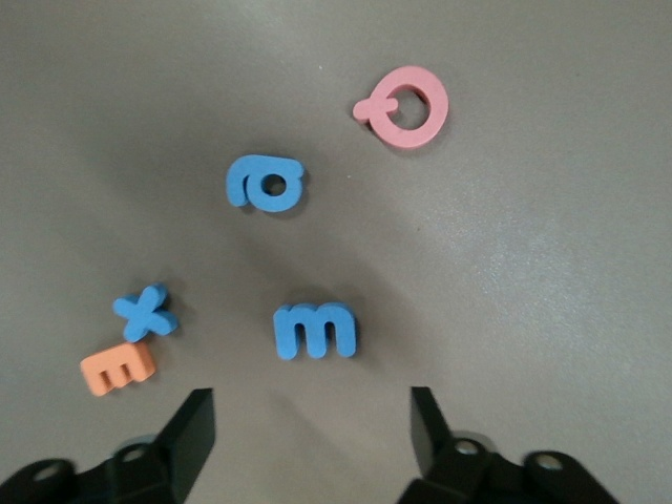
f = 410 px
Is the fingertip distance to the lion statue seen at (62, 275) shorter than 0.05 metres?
I can't tell, because I don't see any lion statue.
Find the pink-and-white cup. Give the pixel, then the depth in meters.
I can't tell, because I don't see any pink-and-white cup.
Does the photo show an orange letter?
yes
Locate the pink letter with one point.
(403, 106)
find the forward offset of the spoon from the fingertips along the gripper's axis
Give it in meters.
I can't find the spoon in this picture.
